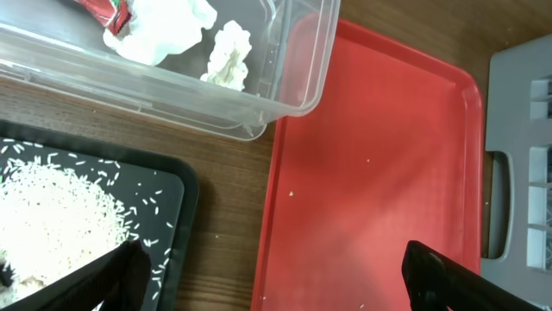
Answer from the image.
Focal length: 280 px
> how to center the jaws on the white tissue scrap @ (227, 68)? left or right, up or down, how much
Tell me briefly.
Go 45 millimetres to the left and 32 millimetres up.
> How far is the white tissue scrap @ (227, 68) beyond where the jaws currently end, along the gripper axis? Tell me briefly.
I'd say 195 millimetres.
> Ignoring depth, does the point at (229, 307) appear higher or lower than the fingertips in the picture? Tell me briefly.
In the picture, the point at (229, 307) appears lower than the fingertips.
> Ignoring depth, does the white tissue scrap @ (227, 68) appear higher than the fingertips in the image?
Yes.
